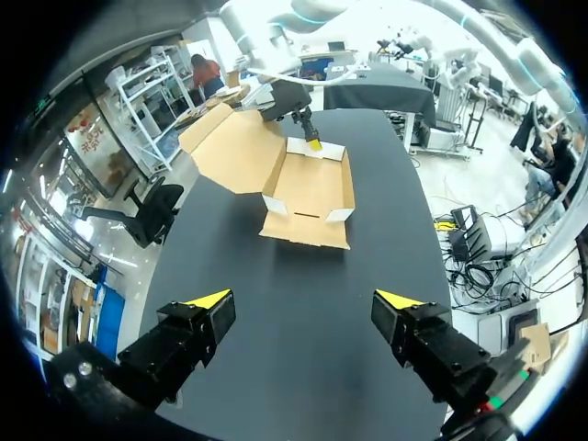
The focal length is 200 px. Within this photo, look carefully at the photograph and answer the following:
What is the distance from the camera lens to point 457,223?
99.4 centimetres

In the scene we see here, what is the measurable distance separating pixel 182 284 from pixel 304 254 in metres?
0.304

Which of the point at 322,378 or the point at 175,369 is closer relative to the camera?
the point at 175,369

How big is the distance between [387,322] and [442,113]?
2116 millimetres

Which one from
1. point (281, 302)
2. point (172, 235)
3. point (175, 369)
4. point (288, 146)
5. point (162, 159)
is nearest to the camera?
point (175, 369)

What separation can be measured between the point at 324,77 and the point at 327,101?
114.88 inches

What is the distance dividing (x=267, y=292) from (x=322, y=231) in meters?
0.151

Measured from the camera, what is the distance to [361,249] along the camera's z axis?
352mm

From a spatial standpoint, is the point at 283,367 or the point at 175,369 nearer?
the point at 175,369

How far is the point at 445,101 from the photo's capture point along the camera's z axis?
1.152 m

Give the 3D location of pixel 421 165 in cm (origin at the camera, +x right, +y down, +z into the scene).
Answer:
(105.9, -55.2, 143.0)

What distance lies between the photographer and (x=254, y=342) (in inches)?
11.46

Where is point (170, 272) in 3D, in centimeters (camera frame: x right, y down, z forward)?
(-34.7, 11.8, 41.2)

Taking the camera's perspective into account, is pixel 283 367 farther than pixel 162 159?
No

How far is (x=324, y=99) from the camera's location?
3.425 feet

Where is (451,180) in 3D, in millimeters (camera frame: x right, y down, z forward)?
(1297, -410, 1280)

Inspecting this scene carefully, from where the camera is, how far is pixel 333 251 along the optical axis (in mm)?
362

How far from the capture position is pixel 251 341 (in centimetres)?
29.3

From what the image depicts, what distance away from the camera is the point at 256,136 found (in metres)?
0.368

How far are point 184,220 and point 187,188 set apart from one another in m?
1.730

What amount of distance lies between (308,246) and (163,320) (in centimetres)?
32.5

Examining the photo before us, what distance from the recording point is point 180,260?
427 mm

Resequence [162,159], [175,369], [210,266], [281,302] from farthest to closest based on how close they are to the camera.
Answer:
[162,159] → [210,266] → [281,302] → [175,369]
